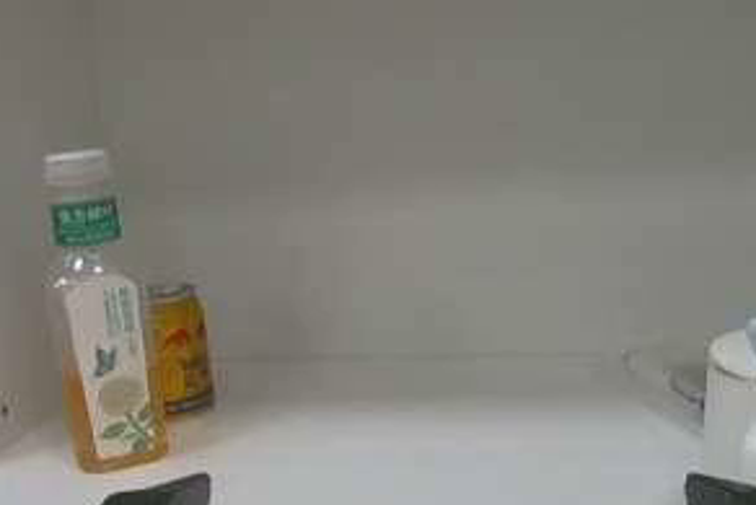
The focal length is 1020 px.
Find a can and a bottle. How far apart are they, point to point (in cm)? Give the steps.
Can: at (177, 312), depth ≈ 72.3 cm
Bottle: at (115, 413), depth ≈ 64.4 cm
Gap across the image ≈ 6.4 cm
Depth gap = 72.3 − 64.4 = 7.9 cm
Distance = √(gap across the image² + depth gap²) = √(6.4² + 7.9²) = 10.2 cm
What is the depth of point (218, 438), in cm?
69.2
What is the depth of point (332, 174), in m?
0.818
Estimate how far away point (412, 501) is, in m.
0.575
